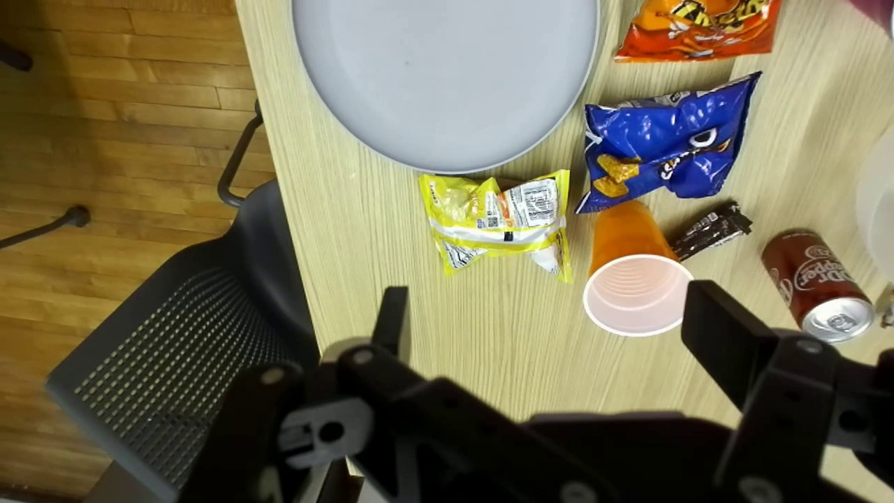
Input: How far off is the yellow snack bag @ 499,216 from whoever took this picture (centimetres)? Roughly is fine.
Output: 50 centimetres
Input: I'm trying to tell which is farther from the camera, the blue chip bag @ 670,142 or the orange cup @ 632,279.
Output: the orange cup
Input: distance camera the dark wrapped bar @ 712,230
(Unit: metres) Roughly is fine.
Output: 0.50 metres
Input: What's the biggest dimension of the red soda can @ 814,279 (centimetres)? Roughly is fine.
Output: 11 centimetres
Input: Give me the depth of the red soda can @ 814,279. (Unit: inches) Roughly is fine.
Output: 18 inches
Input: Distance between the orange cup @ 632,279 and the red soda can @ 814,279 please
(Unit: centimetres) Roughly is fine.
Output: 15 centimetres
